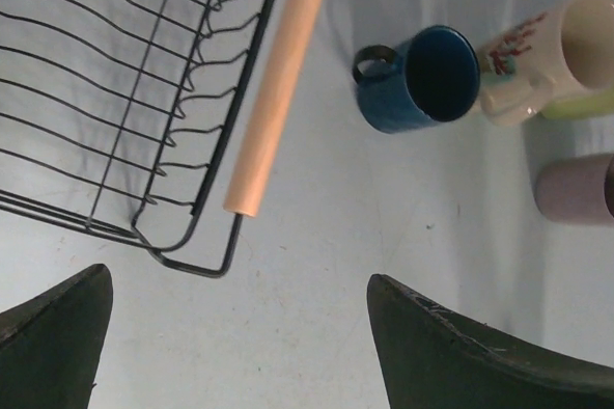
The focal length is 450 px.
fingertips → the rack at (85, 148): 28.2 centimetres
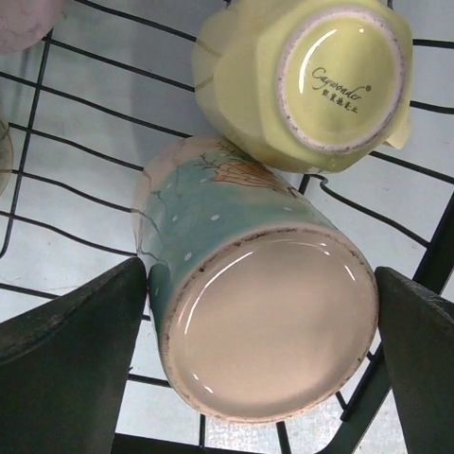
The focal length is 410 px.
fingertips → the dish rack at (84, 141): 17.1 centimetres
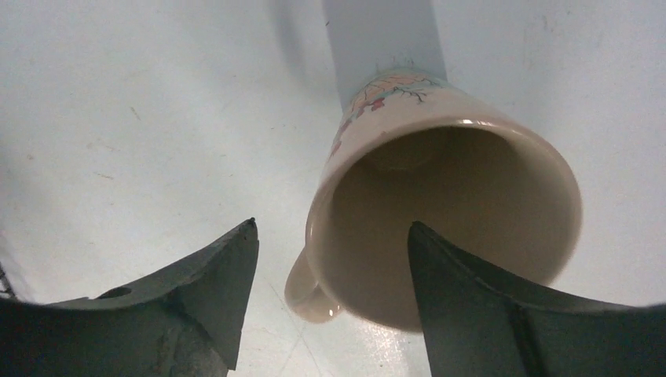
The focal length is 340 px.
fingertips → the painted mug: 10.8 centimetres
